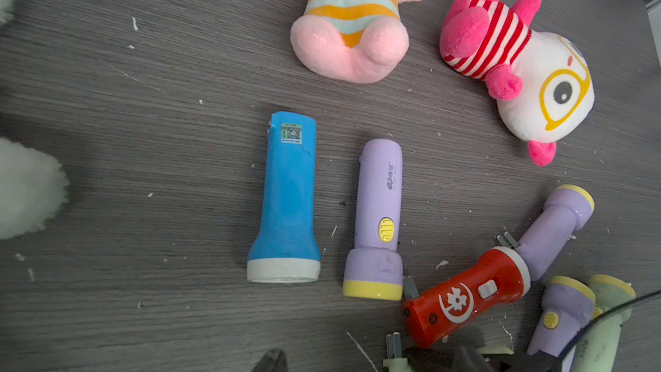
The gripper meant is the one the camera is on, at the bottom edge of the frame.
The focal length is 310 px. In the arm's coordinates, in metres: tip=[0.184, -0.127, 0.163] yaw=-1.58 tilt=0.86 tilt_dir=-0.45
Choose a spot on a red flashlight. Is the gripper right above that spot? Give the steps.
Red flashlight: at (466, 297)
Where the gripper would land: (275, 321)
Offset right in the picture ≈ 0.149 m
Offset up in the picture ≈ 0.014 m
Picture right, in the arm's axes = (cos(yaw), sin(yaw)) = (cos(-1.58), sin(-1.58)) = (-0.009, -1.000)
Picture up, in the arm's axes = (-sin(yaw), cos(yaw)) = (1.000, -0.009)
Move = offset right * picture right + offset up * picture up = 0.149 * (-0.009, -1.000) + 0.014 * (1.000, -0.009) = (0.013, -0.149) m
New position = tip + move = (0.184, -0.127) + (0.013, -0.149) = (0.197, -0.276) m
Distance to move = sqrt(0.013^2 + (-0.149)^2) = 0.150 m
Lined up (within 0.02 m)? 0.150 >= 0.02, so no
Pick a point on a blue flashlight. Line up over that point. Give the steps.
Blue flashlight: at (288, 198)
Where the gripper would land: (275, 321)
Offset right in the picture ≈ -0.004 m
Offset up in the picture ≈ 0.078 m
Picture right, in the arm's axes = (cos(yaw), sin(yaw)) = (cos(-1.58), sin(-1.58)) = (-0.009, -1.000)
Picture up, in the arm's axes = (-sin(yaw), cos(yaw)) = (1.000, -0.009)
Move = offset right * picture right + offset up * picture up = -0.004 * (-0.009, -1.000) + 0.078 * (1.000, -0.009) = (0.078, 0.003) m
New position = tip + move = (0.184, -0.127) + (0.078, 0.003) = (0.262, -0.124) m
Distance to move = sqrt(0.078^2 + 0.003^2) = 0.078 m
Lined up before the move (within 0.02 m)? 0.078 >= 0.02, so no
